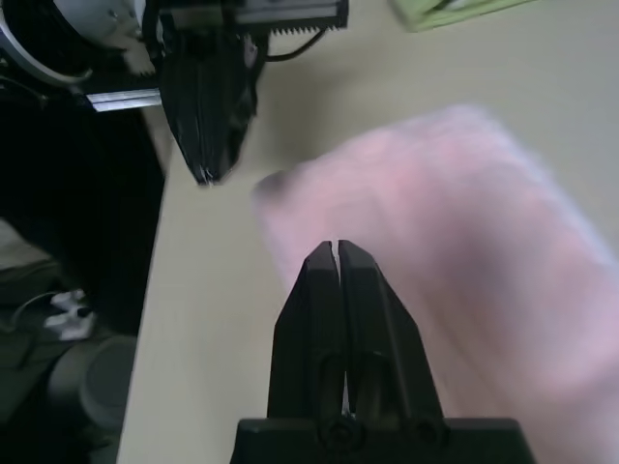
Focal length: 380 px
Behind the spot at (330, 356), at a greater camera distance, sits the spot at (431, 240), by 5.0 inches.
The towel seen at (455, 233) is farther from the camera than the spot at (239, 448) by 5.6 inches.
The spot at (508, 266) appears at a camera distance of 7.5 inches.
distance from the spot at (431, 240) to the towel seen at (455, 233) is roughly 0.5 inches
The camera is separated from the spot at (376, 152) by 9.1 inches.
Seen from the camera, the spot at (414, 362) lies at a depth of 3.1 inches.
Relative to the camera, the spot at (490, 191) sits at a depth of 8.2 inches.
